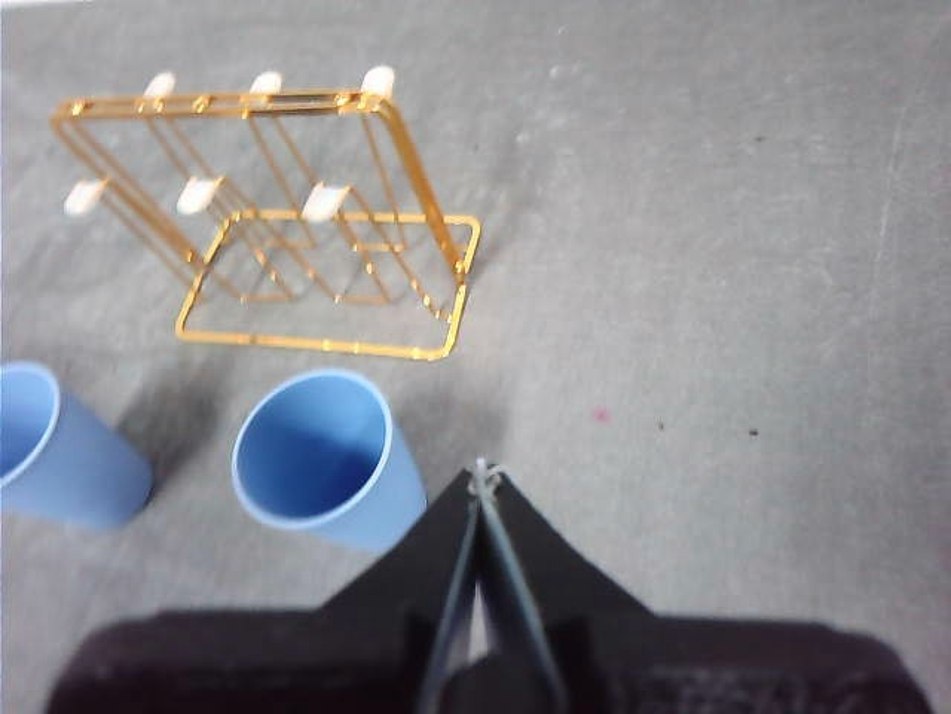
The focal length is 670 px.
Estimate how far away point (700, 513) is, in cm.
38.4
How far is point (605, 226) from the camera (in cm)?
49.9
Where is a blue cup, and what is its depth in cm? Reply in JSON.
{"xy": [321, 460], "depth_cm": 39.2}
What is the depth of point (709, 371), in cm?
42.6
